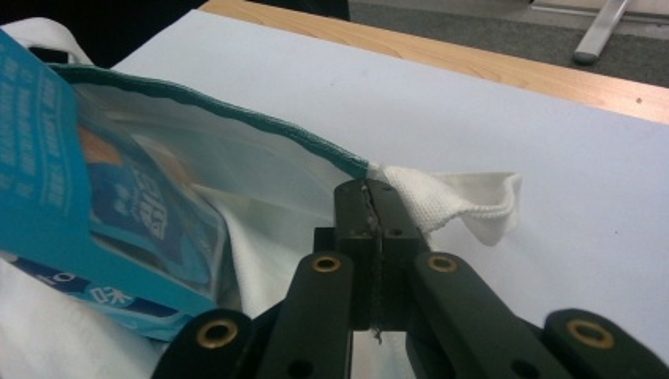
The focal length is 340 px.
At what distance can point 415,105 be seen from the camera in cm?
27.6

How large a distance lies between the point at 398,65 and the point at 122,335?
28.2 centimetres

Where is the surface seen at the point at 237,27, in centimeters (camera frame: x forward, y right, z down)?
(41.3, -11.7, -19.5)

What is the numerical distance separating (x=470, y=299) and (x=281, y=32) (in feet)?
1.269

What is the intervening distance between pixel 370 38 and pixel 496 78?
0.142 meters

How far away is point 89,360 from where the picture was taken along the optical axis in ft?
0.520

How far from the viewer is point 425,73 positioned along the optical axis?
0.967ft

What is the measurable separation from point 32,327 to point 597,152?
33.5 cm

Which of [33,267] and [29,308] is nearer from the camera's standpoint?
[33,267]

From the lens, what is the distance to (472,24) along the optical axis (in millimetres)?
1361

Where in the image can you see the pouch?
(71, 172)

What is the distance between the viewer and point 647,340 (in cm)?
15.8

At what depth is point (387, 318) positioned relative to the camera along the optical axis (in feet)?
0.262

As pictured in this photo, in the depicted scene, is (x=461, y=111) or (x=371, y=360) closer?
(x=371, y=360)

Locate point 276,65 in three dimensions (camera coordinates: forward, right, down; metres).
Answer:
(0.347, -0.058, -0.125)

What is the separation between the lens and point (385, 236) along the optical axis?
7.9 centimetres

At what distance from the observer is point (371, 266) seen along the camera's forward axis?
0.264ft

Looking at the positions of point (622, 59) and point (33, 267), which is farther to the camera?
point (622, 59)
